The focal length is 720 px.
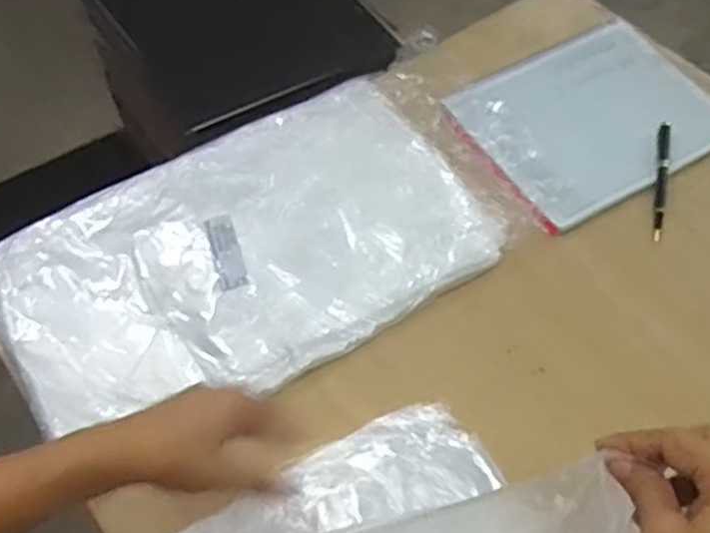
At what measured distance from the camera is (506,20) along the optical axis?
947 millimetres

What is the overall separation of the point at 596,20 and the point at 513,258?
423 millimetres

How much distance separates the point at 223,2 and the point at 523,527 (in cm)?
158.1

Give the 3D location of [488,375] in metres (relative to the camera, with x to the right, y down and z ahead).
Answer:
(0.124, 0.101, 0.665)

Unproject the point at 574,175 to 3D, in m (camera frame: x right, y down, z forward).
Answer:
(0.239, -0.099, 0.792)

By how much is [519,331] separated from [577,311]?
0.067 metres

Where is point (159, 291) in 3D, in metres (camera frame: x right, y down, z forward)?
(-0.189, 0.025, 0.695)

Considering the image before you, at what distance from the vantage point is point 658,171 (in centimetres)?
80.6

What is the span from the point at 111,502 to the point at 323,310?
0.248 metres

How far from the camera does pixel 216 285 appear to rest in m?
0.688

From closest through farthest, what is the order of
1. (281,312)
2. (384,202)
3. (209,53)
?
(281,312) < (384,202) < (209,53)

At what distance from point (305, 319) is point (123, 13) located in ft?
3.891

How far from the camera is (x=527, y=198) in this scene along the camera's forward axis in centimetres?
77.0

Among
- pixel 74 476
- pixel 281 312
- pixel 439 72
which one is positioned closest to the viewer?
pixel 74 476

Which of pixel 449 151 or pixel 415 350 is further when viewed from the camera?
pixel 449 151

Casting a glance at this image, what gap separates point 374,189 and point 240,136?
0.165 meters

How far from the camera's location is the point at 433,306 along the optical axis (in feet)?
2.282

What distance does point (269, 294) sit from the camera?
682 mm

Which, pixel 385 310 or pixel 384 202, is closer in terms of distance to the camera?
pixel 385 310

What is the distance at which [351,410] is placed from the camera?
2.098 feet

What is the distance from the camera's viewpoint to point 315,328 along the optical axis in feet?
2.195

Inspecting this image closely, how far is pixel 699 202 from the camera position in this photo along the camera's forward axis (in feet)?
2.587

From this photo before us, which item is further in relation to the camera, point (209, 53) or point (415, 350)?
point (209, 53)
